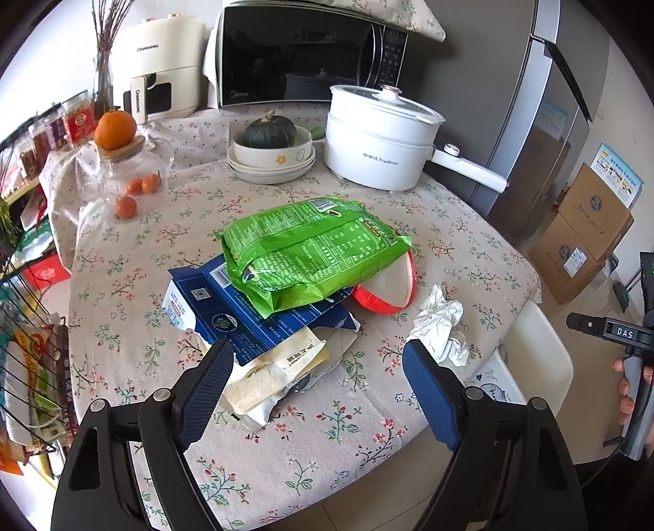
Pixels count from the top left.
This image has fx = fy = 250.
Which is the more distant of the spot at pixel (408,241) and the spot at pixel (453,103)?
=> The spot at pixel (453,103)
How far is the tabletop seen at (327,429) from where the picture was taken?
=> 19.7 cm
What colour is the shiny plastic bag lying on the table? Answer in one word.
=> Green
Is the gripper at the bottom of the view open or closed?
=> The gripper is open.
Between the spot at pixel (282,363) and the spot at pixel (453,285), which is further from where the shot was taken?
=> The spot at pixel (453,285)
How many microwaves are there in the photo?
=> There is one microwave.
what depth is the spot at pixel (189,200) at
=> 38.0 cm
